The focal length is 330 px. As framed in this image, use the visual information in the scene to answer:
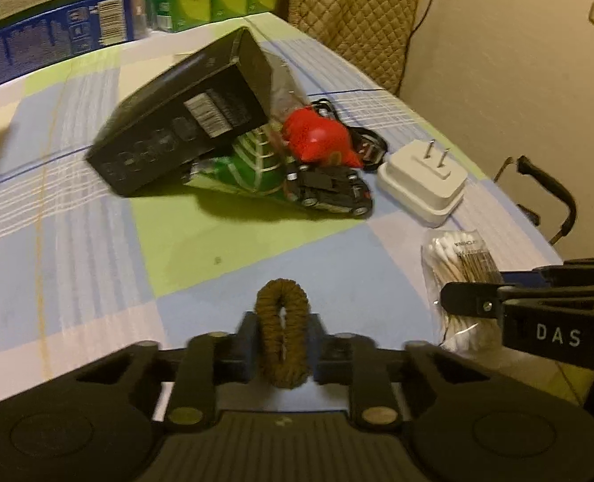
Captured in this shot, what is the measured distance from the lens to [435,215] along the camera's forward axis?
0.22 m

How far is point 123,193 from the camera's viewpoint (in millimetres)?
212

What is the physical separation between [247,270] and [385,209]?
11.4 cm

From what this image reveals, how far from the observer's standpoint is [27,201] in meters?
0.20

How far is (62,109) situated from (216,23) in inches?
12.54

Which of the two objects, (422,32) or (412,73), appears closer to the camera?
(422,32)

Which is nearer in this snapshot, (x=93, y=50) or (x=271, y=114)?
(x=271, y=114)

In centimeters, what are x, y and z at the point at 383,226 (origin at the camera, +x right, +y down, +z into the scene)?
(6.1, -1.0, 23.0)

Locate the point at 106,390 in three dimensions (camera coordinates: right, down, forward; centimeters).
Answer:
(-4.3, 3.4, 6.1)

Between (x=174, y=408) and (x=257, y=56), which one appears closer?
(x=174, y=408)

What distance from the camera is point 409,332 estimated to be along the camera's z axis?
0.18 m

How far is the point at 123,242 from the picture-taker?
0.632ft

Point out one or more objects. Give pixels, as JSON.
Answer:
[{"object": "brown fuzzy hair tie", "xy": [283, 328]}]

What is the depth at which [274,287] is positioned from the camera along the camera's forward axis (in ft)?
0.55

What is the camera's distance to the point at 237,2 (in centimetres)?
47.2

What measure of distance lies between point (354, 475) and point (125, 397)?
2.00 inches

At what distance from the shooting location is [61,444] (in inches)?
1.61

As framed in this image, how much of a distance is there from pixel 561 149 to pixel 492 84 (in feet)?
0.77
